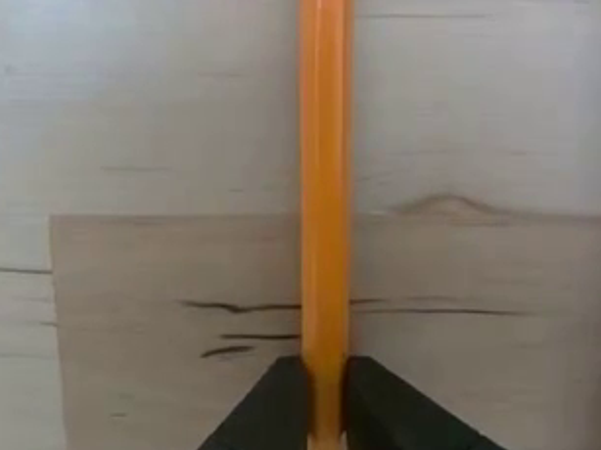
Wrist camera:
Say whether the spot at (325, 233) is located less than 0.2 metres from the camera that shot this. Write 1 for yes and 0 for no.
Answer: 1
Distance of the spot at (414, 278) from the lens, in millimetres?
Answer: Around 103 millimetres
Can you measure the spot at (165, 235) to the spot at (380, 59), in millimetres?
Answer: Around 41 millimetres
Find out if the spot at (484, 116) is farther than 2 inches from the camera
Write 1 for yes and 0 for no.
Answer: 1
